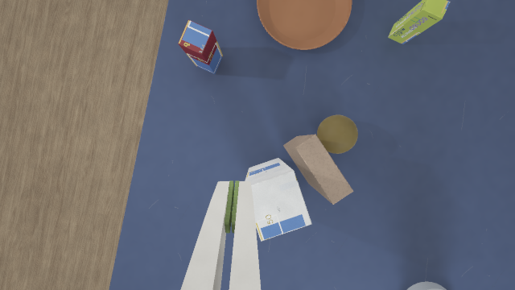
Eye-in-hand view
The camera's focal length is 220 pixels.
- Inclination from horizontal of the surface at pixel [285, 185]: 0 deg
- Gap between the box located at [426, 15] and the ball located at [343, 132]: 0.15 m
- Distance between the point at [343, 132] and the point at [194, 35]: 0.23 m
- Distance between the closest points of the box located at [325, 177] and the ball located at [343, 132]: 0.02 m
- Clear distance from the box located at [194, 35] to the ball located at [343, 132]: 0.18 m
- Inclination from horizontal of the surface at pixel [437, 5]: 0 deg
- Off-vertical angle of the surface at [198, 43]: 90 deg
